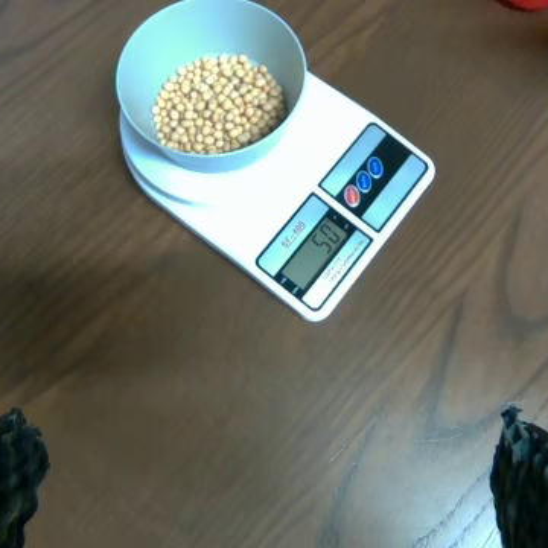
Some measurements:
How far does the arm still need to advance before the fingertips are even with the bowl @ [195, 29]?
307 mm in the pointing direction.
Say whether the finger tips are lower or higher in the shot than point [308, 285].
The finger tips are lower in the shot.
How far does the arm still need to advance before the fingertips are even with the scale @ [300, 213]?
261 mm in the pointing direction.
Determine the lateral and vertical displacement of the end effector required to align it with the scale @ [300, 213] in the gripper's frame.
Shift 20 mm right and 43 mm down.
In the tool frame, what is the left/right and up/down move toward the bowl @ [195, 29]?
It's 52 mm left and 75 mm up.
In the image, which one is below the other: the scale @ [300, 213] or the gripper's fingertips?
The gripper's fingertips appear below the scale @ [300, 213] in the image.
